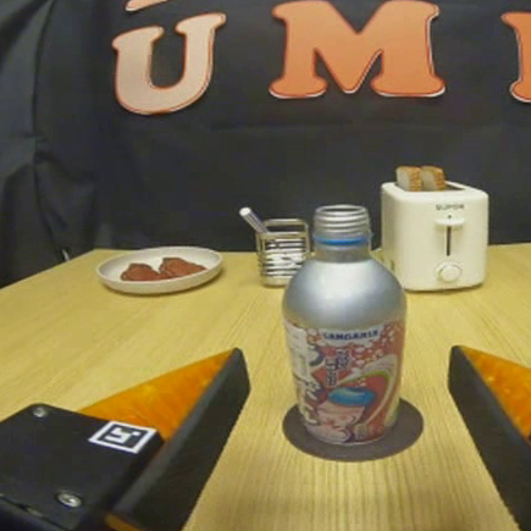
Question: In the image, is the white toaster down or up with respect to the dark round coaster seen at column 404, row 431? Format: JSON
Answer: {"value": "up"}

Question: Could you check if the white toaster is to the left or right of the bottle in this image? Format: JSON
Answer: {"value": "right"}

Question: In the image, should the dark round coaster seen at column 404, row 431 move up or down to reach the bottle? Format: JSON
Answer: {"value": "up"}

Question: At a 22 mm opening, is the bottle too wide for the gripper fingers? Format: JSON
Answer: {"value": true}

